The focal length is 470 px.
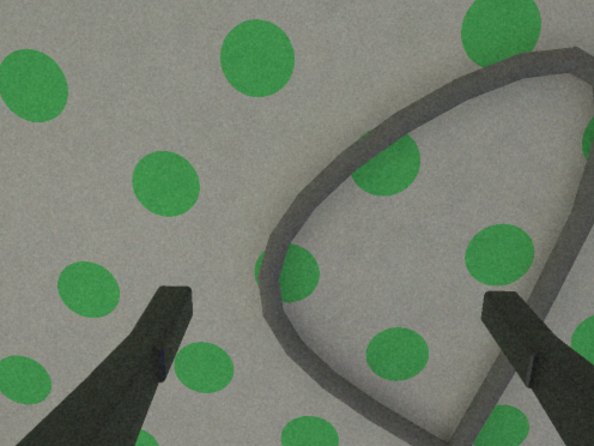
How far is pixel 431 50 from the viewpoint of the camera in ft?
0.406

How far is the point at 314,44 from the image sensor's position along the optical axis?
125mm

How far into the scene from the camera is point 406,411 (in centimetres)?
16.5

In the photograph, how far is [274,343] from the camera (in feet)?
0.521

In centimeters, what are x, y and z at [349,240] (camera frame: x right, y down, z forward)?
(1.6, 0.5, 14.4)

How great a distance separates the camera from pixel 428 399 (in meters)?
0.163

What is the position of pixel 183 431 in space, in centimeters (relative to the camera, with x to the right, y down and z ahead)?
(-4.0, 7.4, 17.4)

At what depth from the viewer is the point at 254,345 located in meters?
0.159

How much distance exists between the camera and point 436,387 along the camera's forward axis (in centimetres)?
16.1

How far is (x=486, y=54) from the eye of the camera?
12.3cm

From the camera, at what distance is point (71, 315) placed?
159 mm

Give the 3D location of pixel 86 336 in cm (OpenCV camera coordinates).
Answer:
(-7.0, 3.8, 16.2)
